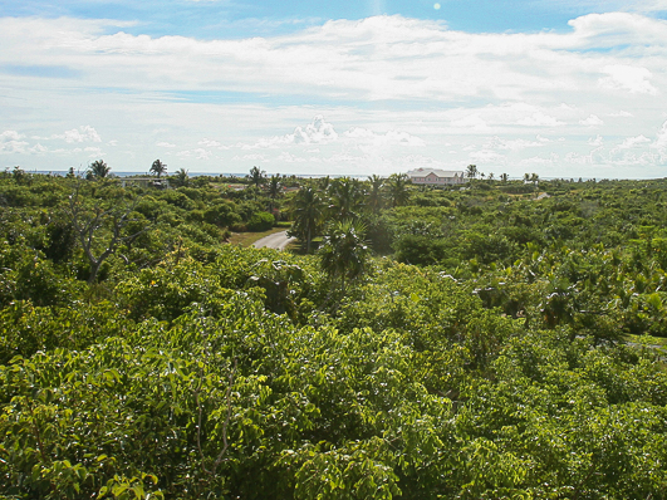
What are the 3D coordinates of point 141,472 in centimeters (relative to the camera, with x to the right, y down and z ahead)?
(-173, 211, 744)

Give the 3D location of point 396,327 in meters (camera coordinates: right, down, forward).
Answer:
(1.76, 1.93, 18.00)

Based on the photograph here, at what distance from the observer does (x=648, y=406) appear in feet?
44.1

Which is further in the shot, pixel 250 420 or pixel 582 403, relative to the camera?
pixel 582 403

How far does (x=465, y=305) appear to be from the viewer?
2177 centimetres

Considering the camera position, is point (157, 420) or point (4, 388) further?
point (4, 388)

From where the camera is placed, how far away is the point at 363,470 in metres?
7.77

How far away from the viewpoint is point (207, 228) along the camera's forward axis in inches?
2326

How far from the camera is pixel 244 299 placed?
12921 mm

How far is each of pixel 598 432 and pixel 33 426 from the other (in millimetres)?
8316

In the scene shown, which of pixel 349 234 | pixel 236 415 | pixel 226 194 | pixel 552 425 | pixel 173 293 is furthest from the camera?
pixel 226 194

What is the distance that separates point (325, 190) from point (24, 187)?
24.8 metres

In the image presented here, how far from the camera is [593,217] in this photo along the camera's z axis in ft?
213

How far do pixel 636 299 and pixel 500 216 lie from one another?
98.0 ft

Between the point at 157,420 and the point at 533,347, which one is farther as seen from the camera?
the point at 533,347

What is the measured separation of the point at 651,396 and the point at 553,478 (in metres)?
7.26

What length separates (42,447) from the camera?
8.21 meters

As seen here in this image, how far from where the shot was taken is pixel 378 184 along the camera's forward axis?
6939 centimetres

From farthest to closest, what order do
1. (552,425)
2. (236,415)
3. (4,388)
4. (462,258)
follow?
(462,258) → (552,425) → (4,388) → (236,415)

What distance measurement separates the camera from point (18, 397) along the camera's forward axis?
9.16 metres

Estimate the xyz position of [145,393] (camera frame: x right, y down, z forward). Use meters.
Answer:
(-1.90, 1.50, 8.22)

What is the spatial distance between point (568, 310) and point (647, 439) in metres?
19.6

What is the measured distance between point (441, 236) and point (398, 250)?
5.52 metres
